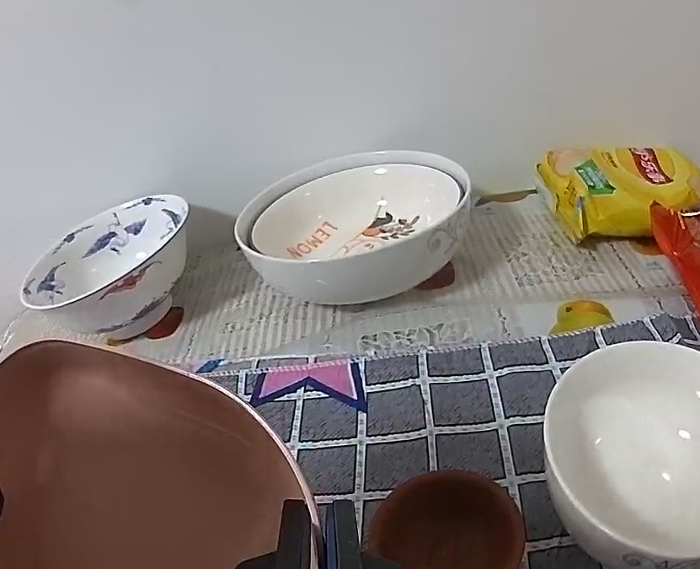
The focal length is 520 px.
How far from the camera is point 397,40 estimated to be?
17.91 inches

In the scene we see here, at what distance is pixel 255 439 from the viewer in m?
0.128

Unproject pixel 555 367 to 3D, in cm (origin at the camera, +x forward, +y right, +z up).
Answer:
(30.9, 13.1, -4.8)

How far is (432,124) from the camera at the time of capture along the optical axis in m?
0.497

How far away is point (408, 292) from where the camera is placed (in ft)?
1.356

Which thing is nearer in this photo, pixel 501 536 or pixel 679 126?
pixel 501 536

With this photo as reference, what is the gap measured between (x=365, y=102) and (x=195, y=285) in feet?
0.808

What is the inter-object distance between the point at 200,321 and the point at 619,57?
1.612 ft

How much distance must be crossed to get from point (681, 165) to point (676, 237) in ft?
0.454

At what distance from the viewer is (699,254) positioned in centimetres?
30.6

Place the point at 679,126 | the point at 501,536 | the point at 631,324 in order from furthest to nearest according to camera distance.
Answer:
the point at 679,126, the point at 631,324, the point at 501,536

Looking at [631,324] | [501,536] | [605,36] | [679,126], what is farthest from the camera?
[679,126]

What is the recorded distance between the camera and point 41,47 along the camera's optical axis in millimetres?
435

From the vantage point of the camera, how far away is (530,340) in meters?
0.333

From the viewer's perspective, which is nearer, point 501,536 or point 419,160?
point 501,536

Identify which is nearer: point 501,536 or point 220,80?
point 501,536

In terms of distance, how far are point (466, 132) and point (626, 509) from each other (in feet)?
1.268

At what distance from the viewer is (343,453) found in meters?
0.295

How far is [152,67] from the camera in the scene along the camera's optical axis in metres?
0.459

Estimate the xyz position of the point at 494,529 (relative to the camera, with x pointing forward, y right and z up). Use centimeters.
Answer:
(21.6, 7.0, -11.1)

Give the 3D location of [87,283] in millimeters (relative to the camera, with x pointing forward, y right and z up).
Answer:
(500, -275, 10)

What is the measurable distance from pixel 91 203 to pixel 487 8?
0.457 m

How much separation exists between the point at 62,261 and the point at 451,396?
41.6cm
